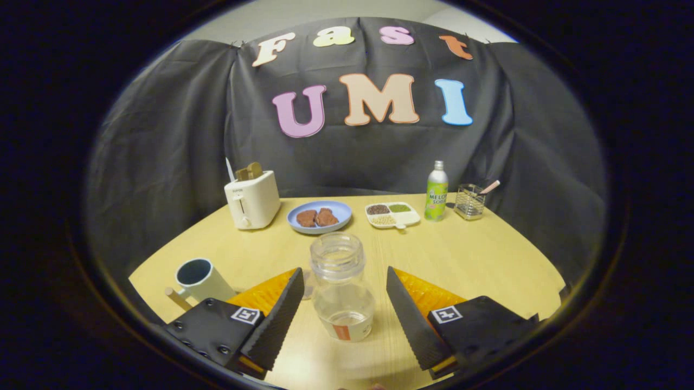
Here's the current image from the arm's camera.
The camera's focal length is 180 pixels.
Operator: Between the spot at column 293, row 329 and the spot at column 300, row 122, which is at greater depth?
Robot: the spot at column 300, row 122
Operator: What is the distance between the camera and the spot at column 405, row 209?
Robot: 56.1 centimeters
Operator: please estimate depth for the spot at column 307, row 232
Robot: 47.2 centimeters
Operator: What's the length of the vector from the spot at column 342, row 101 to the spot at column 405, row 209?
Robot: 65.5 centimeters
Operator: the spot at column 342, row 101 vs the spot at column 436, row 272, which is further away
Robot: the spot at column 342, row 101
